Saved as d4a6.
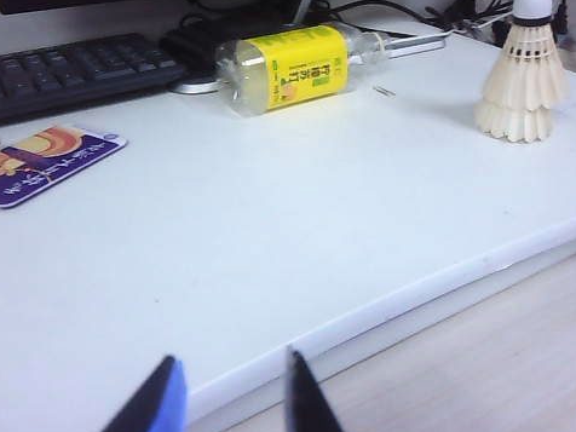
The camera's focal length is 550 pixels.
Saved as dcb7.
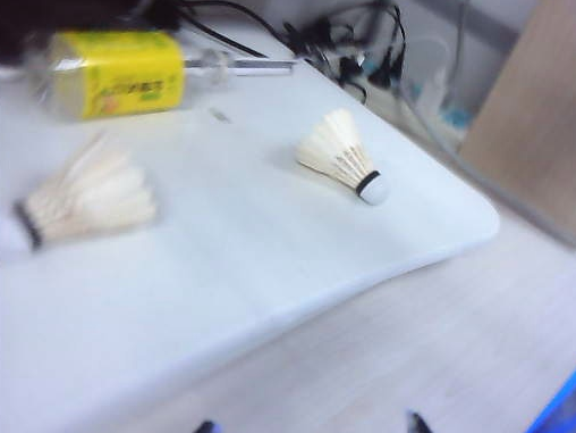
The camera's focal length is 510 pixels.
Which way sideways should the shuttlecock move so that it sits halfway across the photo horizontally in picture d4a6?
left
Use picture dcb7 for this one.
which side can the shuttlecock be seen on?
left
